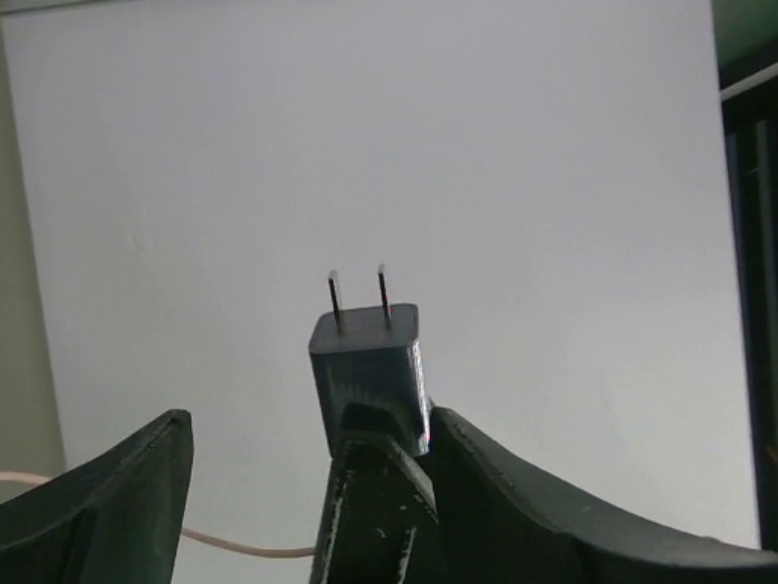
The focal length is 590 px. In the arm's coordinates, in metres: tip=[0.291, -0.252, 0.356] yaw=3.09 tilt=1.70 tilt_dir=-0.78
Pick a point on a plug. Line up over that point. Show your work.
Plug: at (365, 350)
Spot straight below the gripper: (308, 420)
Error right in the picture ~ -0.015 m (as if seen from straight overhead; perspective puts the point's pixel right of the landing spot)
Error up in the picture ~ -0.005 m (as if seen from straight overhead; perspective puts the point's pixel above the landing spot)
Picture right, in the arm's axes = (cos(yaw), sin(yaw)) = (cos(3.09), sin(3.09)) = (-0.999, 0.052)
Picture up, in the arm's axes = (-sin(yaw), cos(yaw)) = (-0.052, -0.999)
Move = error right * picture right + error up * picture up = -0.015 * (-0.999, 0.052) + (-0.005) * (-0.052, -0.999) = (0.015, 0.004) m
Goal = tip + move = (0.291, -0.252) + (0.015, 0.004) = (0.306, -0.248) m
Distance to move = sqrt(0.015**2 + 0.004**2) = 0.016 m
Lined up before moving (within 0.02 m)? 0.016 < 0.02, so yes
